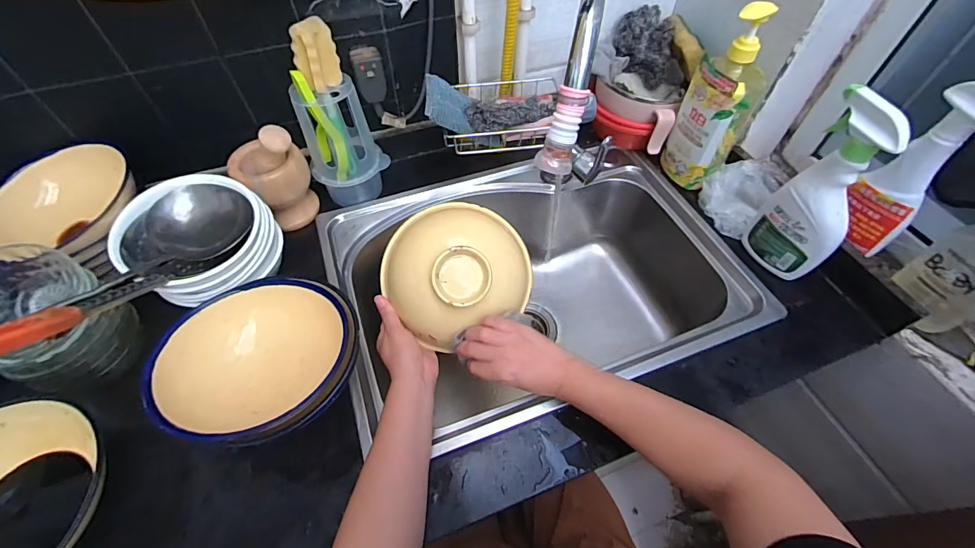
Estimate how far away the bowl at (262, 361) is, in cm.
46.1
